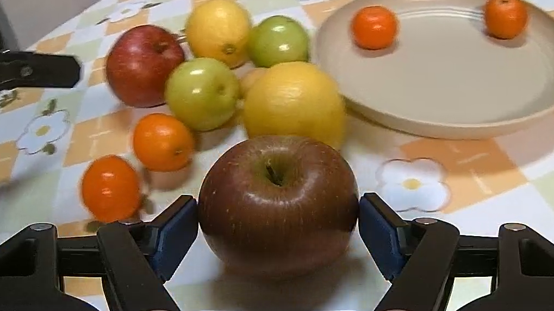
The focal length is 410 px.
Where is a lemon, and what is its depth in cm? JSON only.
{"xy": [295, 98], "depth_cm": 20.3}
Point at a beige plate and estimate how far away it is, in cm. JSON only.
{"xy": [446, 81], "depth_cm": 26.3}
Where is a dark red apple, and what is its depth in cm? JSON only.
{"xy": [144, 57], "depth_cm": 27.3}
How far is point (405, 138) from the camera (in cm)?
23.2
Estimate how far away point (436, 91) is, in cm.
25.5
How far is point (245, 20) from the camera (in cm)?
30.4
